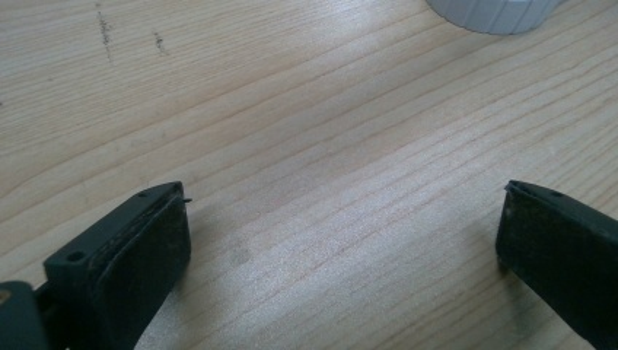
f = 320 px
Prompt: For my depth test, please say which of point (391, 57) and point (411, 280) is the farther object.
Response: point (391, 57)

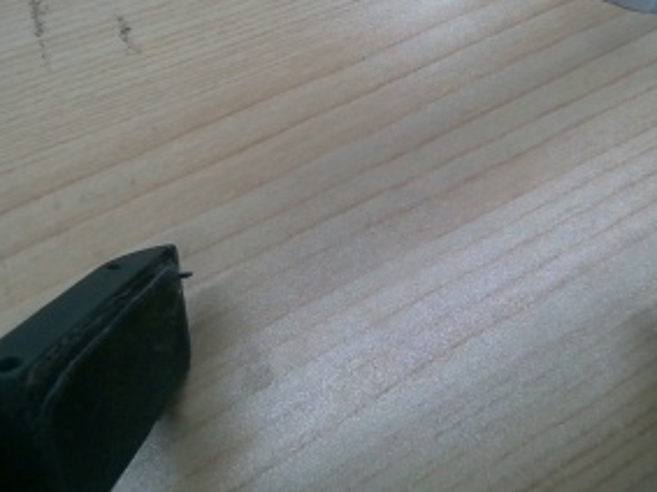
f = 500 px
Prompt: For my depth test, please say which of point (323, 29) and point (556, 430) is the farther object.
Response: point (323, 29)

